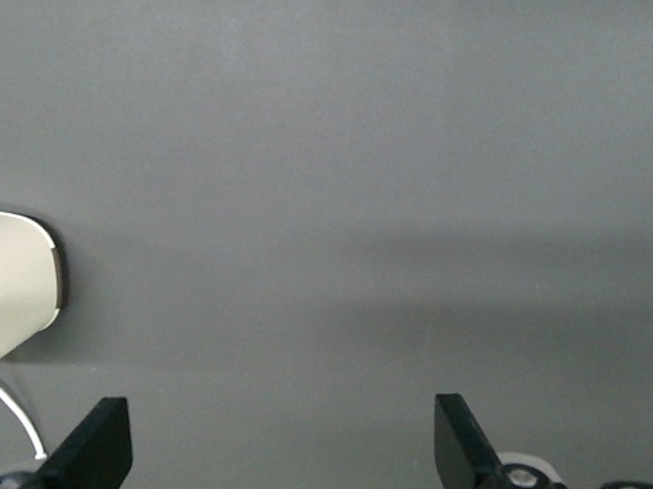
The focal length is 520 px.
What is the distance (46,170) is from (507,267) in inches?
19.51

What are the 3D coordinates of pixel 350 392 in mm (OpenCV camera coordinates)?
(26, 167, 594)

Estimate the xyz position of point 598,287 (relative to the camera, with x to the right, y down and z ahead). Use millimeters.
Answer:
(283, 45, 548)

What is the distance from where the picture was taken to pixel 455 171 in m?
0.524

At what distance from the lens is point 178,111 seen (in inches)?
20.51

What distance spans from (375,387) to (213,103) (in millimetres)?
353

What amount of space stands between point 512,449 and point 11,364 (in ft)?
1.930

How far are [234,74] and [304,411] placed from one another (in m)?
0.377

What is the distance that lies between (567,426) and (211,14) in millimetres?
580

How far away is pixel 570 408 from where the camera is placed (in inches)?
23.04

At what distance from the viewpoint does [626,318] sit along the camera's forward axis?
0.555m

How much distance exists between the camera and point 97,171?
1.775 feet

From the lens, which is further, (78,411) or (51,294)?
(78,411)

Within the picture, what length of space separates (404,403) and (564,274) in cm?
22.3

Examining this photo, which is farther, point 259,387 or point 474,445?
point 259,387

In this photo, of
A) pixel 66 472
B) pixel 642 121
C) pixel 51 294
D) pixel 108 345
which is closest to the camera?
pixel 66 472

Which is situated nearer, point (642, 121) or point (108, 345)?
point (642, 121)

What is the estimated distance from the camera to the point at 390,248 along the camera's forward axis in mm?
548

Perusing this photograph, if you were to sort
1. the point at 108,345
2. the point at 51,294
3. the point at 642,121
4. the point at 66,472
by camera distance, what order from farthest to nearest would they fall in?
the point at 108,345 > the point at 51,294 > the point at 642,121 > the point at 66,472

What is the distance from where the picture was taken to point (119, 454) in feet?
0.482

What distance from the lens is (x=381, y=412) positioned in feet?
1.963

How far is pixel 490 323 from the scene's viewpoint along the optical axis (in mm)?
564

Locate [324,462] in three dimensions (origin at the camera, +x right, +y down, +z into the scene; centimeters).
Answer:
(-0.3, 25.7, 61.9)
